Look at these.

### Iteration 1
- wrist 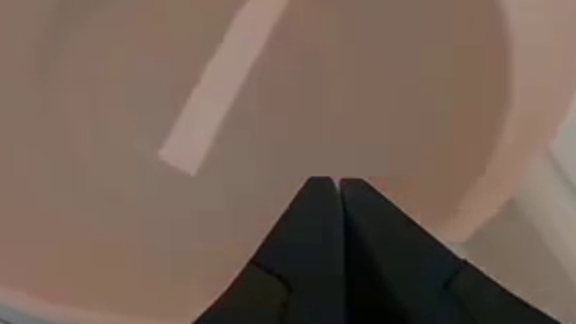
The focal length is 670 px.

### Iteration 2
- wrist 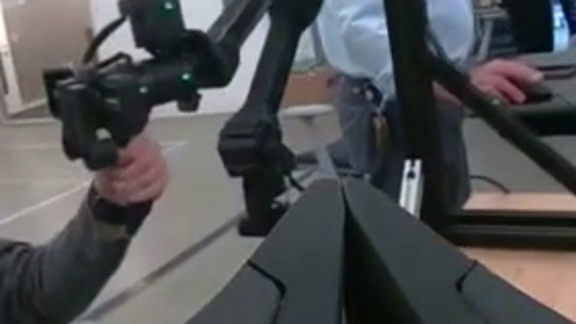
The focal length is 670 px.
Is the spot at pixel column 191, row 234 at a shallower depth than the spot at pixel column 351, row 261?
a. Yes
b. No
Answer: b. No
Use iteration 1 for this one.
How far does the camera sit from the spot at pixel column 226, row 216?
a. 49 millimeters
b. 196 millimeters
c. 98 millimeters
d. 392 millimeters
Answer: b. 196 millimeters
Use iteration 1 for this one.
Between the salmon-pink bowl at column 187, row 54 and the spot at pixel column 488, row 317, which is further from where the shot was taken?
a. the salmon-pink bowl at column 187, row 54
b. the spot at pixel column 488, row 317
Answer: a. the salmon-pink bowl at column 187, row 54
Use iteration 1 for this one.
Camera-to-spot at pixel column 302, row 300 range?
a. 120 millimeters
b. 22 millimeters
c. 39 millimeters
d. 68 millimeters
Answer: d. 68 millimeters
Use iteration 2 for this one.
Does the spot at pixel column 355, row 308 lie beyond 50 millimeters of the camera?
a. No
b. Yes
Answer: b. Yes
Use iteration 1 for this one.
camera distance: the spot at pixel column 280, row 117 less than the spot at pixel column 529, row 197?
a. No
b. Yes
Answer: b. Yes
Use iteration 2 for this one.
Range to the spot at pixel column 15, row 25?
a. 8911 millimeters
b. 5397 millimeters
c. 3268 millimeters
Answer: b. 5397 millimeters
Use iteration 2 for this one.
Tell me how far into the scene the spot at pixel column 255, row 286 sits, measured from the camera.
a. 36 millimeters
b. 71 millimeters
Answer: b. 71 millimeters
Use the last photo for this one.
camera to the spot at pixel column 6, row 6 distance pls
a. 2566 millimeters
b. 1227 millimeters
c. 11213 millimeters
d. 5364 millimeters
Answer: d. 5364 millimeters
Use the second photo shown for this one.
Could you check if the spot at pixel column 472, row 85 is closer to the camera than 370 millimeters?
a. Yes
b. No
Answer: b. No
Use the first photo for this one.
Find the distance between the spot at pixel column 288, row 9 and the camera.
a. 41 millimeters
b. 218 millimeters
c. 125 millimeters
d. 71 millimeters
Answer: b. 218 millimeters
